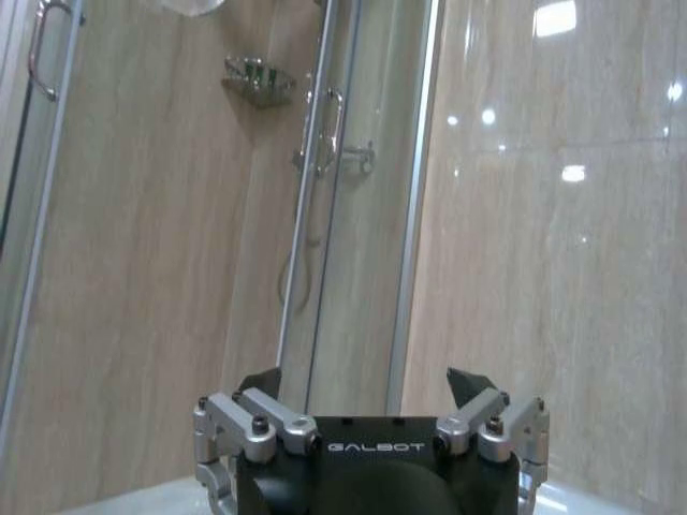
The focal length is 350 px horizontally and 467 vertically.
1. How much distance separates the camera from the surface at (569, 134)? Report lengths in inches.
34.7 in
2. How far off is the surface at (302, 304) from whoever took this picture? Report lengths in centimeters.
129.3 cm
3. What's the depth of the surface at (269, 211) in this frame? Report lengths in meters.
1.492 m
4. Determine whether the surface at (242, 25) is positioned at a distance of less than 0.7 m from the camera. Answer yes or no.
No
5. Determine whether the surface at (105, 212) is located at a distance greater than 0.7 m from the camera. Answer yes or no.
Yes
